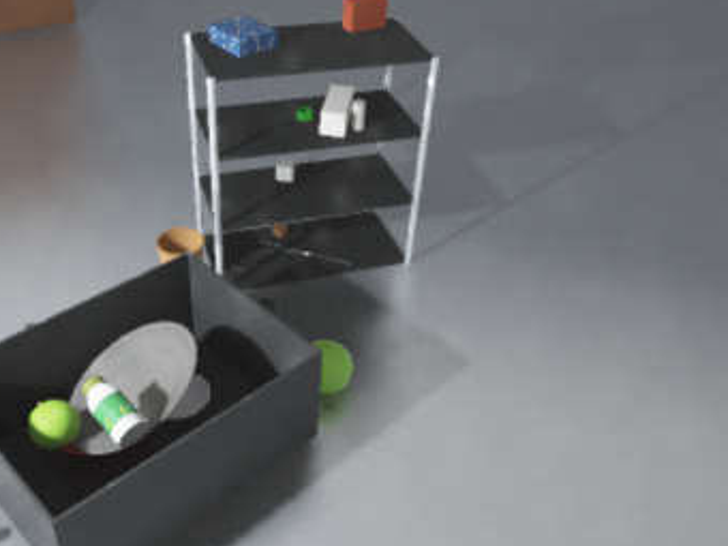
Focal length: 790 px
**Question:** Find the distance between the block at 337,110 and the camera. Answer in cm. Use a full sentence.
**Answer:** Looking through the camera, the block at 337,110 is about 130.6cm away.

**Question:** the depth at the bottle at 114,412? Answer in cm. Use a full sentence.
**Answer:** From the lens, the bottle at 114,412 is about 96.2cm away.

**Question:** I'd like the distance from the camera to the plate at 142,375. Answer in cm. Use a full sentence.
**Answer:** From the lens, the plate at 142,375 is about 110.6cm away.

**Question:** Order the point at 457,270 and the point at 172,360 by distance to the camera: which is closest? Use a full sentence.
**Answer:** From the camera's viewpoint, the closer of the point at 457,270 and the point at 172,360 is the point at 172,360.

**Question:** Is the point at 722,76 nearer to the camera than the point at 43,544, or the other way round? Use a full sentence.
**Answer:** Of the point at 43,544 and the point at 722,76, nearest the camera position is the point at 43,544.

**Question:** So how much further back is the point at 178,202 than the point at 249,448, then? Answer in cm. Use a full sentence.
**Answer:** Subtracting the depth of the point at 249,448 from that of the point at 178,202 gives 57.9cm.

